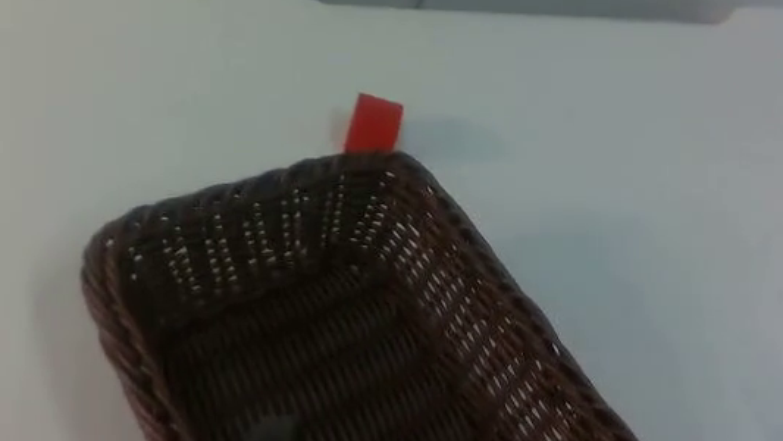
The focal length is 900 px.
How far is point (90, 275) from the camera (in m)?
0.393
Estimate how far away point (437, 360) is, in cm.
47.3
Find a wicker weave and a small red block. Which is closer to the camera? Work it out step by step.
Wicker weave: at (325, 291), depth ≈ 48.8 cm
Small red block: at (378, 116), depth ≈ 55.1 cm
Comparison: 48.8 < 55.1
Closer to the camera: wicker weave
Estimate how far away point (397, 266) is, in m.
0.494
